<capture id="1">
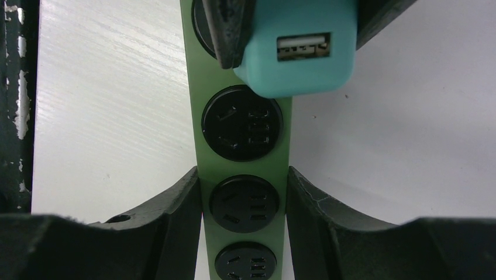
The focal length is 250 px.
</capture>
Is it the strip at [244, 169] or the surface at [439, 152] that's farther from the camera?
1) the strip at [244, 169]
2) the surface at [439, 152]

2

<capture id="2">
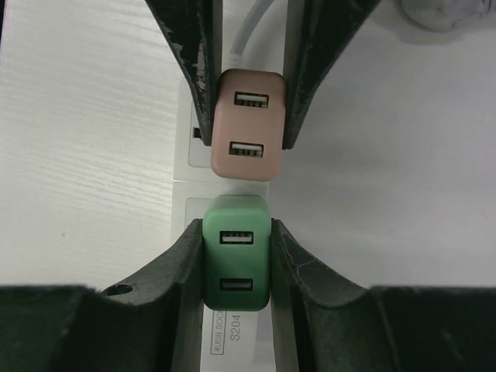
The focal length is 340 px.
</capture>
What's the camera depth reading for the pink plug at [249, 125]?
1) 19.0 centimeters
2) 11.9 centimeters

2

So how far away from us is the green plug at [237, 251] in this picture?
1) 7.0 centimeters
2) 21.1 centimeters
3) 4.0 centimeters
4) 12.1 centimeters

4

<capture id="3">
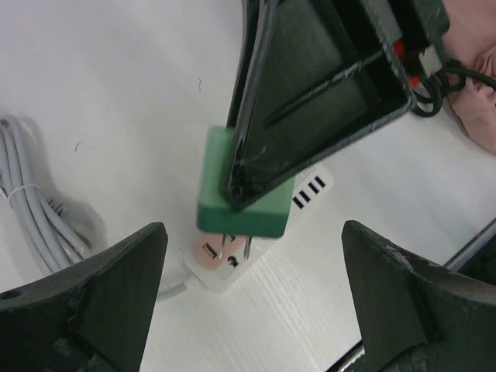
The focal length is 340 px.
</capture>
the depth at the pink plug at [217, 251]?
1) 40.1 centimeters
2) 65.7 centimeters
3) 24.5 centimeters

3

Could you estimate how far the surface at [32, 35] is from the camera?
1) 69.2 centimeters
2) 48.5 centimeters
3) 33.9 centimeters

3

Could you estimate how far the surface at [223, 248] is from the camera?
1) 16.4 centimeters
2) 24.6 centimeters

2

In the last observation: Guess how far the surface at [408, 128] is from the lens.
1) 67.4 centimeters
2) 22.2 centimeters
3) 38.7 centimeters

3

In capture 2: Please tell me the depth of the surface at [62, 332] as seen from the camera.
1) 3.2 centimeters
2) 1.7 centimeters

1

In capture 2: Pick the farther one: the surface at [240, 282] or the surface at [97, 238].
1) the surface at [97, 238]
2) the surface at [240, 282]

1

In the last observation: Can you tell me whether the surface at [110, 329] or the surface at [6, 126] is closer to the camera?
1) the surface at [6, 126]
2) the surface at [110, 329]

2

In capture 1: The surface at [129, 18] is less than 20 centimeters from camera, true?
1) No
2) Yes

2

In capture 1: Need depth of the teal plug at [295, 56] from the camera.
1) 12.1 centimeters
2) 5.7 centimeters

2

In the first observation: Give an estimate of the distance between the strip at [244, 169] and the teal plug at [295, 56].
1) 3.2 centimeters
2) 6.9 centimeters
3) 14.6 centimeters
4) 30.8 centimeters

2

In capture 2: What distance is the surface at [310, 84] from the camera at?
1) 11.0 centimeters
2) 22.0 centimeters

1

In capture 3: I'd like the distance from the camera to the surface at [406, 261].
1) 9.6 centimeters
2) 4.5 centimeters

1

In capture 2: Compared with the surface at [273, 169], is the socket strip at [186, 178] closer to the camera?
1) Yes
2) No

2

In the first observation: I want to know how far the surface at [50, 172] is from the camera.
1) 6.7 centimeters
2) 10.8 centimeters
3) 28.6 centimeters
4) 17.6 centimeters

4

